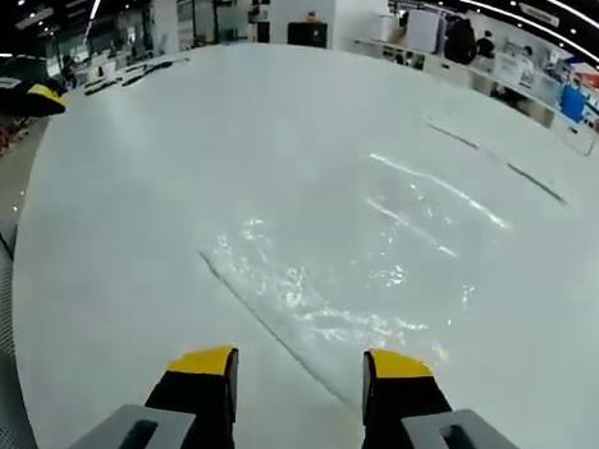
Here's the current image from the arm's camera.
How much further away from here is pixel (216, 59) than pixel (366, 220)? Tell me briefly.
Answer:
Close to 66.1 cm.
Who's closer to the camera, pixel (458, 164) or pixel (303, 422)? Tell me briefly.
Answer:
Closer: pixel (303, 422)
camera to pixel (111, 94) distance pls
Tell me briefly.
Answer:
About 59.5 cm.
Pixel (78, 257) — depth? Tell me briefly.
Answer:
17.0 cm.
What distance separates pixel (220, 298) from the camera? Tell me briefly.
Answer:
Roughly 15.7 cm from the viewpoint.
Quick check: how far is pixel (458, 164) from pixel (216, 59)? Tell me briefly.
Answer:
Close to 96.4 cm.
